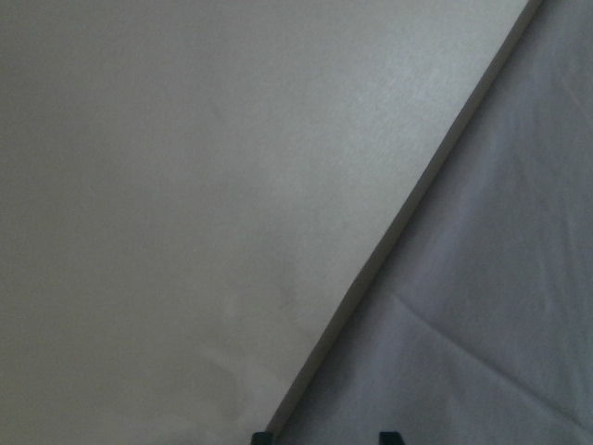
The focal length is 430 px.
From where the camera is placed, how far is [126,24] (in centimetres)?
14.6

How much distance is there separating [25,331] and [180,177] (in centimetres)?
6.9

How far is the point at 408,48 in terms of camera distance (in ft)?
0.665

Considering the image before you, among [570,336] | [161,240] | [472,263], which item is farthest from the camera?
[570,336]

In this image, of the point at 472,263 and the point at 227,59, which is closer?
the point at 227,59

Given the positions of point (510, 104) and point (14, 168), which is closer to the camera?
point (14, 168)

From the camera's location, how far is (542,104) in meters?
0.250

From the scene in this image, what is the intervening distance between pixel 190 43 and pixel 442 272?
0.155 m

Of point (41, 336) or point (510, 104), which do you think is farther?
point (510, 104)

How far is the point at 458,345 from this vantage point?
0.729 feet

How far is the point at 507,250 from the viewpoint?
0.239 meters

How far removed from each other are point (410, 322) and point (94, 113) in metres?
0.161

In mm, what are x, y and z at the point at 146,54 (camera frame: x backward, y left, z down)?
(-149, 52, -59)

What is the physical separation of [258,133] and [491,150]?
13.4 cm

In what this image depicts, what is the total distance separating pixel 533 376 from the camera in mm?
252

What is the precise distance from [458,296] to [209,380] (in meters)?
0.132

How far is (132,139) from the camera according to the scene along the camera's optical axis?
14.7 centimetres

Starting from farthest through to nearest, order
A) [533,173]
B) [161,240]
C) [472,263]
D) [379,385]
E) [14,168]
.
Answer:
[533,173] → [472,263] → [379,385] → [161,240] → [14,168]

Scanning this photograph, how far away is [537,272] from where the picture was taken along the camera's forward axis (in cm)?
25.2

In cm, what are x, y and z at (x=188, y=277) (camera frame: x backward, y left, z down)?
(-15.8, 4.0, 1.9)

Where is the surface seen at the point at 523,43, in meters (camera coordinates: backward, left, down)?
(-0.241, -0.127, -0.102)

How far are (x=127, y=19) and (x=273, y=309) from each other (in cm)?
11.8

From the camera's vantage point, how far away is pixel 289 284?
0.581 feet
